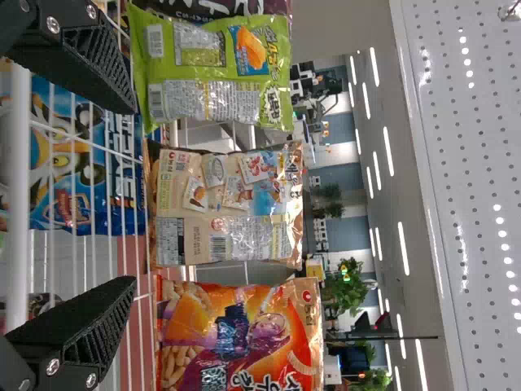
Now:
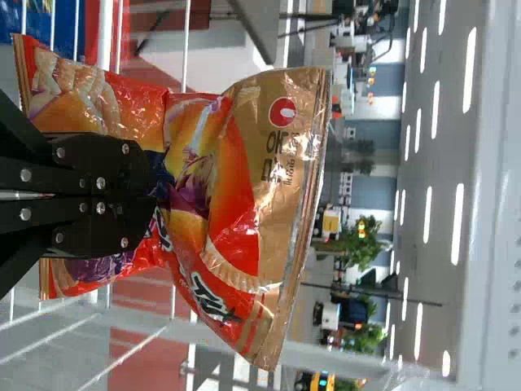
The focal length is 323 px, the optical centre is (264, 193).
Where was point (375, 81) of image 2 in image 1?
[330, 131]
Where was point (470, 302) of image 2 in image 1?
[455, 364]
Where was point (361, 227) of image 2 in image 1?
[344, 272]
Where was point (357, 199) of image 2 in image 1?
[334, 243]
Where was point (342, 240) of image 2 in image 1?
[328, 287]
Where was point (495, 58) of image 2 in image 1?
[433, 214]
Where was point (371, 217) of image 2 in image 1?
[351, 258]
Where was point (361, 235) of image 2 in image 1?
[345, 278]
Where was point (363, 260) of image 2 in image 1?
[353, 304]
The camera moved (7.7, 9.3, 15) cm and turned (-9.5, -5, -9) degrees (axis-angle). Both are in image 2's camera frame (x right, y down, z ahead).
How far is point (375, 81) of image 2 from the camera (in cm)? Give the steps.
Match in image 1: (330, 131)
Lens distortion: small
Corrected for the turn = (330, 131) rotated by (9.5, 5, 9) degrees = (378, 86)
Shift in y = 86 - 81 = 5 px, too small to triangulate
Estimated depth ~ 674.5 cm
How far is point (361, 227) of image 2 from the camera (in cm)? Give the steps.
Match in image 1: (344, 272)
Lens distortion: small
Corrected for the turn = (344, 272) rotated by (9.5, 5, 9) degrees = (362, 232)
Shift in y = 232 - 227 = 5 px, too small to triangulate
Estimated depth ~ 662.9 cm
